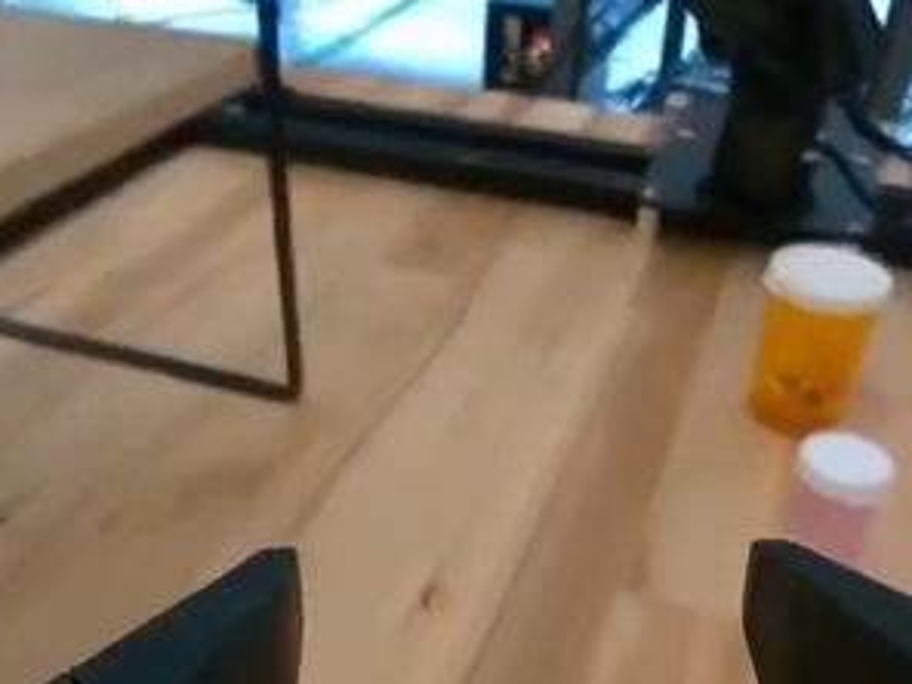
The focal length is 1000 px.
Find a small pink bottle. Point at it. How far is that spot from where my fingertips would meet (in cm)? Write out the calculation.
Where the fingertips would meet: at (521, 590), depth ≈ 11.0 cm
Small pink bottle: at (845, 469), depth ≈ 29.1 cm
Ahead = object depth - fingertip depth = 29.1 - 11.0 = 18.1 cm
Right of the fingertips ≈ 11.2 cm
Down from the fingertips ≈ -0.3 cm
Distance = sqrt(ahead^2 + right^2 + down^2) = sqrt(18.1^2 + 11.2^2 + (-0.3)^2) = 21.3 cm
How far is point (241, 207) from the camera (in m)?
0.585
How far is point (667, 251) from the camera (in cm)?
55.0
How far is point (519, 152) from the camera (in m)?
0.628
